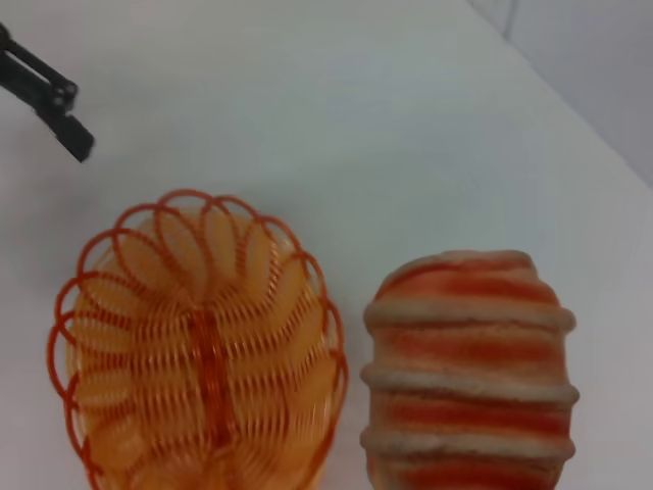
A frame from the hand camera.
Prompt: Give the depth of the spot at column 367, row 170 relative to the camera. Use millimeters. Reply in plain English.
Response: Looks like 423 mm.

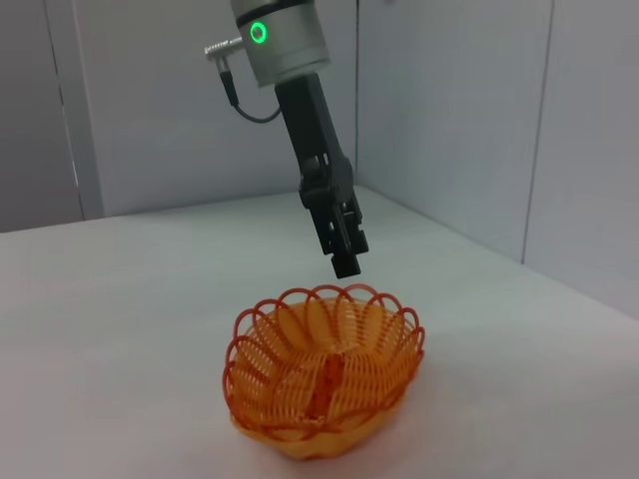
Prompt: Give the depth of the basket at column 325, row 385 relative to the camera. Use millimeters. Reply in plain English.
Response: Looks like 420 mm.

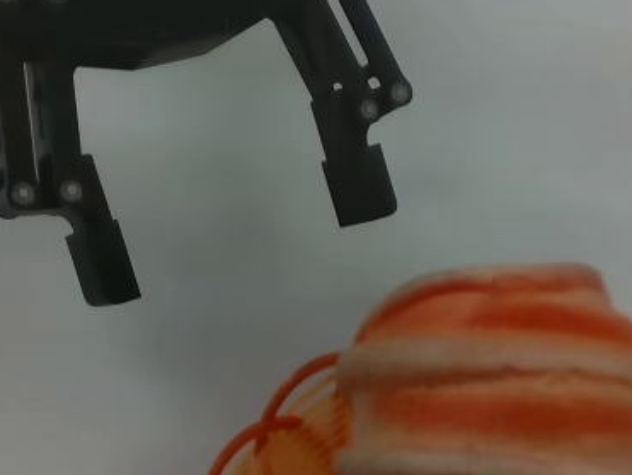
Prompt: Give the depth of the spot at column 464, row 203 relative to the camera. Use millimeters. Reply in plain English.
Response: Looks like 367 mm.

